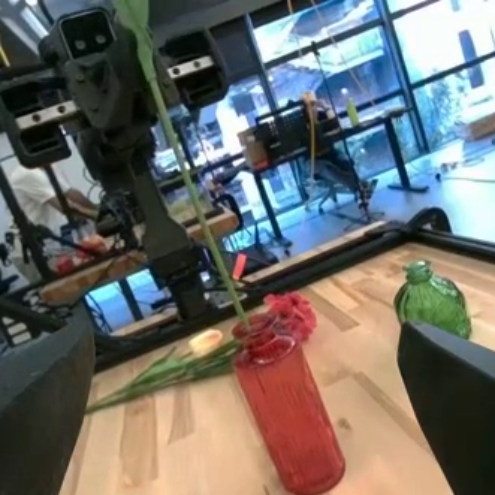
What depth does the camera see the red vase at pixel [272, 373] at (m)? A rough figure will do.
In this image, the depth of the red vase at pixel [272, 373] is roughly 0.34 metres.

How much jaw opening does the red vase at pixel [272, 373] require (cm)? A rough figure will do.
The width of the red vase at pixel [272, 373] is 5 centimetres.

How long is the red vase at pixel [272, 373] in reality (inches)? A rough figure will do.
Judging from the image, the red vase at pixel [272, 373] is about 5 inches long.

